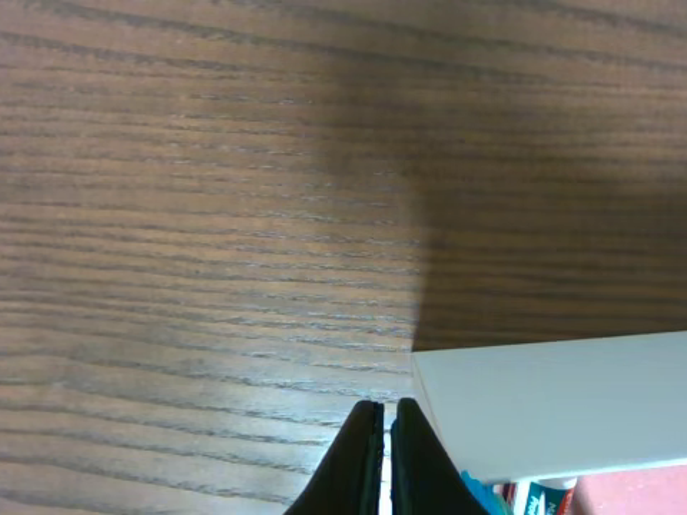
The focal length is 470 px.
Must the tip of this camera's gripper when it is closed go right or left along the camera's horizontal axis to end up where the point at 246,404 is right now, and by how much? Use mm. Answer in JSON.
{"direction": "left", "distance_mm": 44}

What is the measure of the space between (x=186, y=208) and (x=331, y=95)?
0.227 ft

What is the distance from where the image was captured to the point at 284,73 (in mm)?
175

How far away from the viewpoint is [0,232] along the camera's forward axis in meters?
0.18

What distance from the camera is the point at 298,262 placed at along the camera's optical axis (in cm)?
18.0

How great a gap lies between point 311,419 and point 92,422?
8.6 centimetres

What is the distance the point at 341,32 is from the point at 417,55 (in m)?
0.03

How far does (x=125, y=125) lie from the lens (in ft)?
0.59

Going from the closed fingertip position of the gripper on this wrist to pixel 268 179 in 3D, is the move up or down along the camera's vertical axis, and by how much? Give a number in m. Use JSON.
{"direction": "up", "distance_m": 0.063}

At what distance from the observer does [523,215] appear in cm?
17.3

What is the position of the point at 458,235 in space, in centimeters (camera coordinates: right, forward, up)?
(4.4, 17.5, 0.8)

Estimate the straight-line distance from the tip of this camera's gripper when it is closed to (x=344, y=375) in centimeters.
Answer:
8.8

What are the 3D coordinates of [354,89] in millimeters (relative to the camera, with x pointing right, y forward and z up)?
(4, 174, 63)

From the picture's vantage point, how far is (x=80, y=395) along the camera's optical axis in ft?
0.62

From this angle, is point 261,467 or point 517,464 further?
point 261,467

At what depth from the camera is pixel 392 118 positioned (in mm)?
174

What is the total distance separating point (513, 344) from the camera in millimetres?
177

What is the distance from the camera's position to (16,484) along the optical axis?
193 millimetres

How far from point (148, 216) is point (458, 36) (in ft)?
0.44

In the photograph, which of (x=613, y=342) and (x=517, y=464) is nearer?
(x=517, y=464)

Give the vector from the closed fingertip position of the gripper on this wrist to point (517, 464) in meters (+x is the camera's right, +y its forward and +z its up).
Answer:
(0.036, 0.014, -0.016)

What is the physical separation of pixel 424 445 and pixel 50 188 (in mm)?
174

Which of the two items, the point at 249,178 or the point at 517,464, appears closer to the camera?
the point at 517,464

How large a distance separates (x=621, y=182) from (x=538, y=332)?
0.217ft

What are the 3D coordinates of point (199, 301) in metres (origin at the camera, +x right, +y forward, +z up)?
(-0.055, 0.183, -0.017)
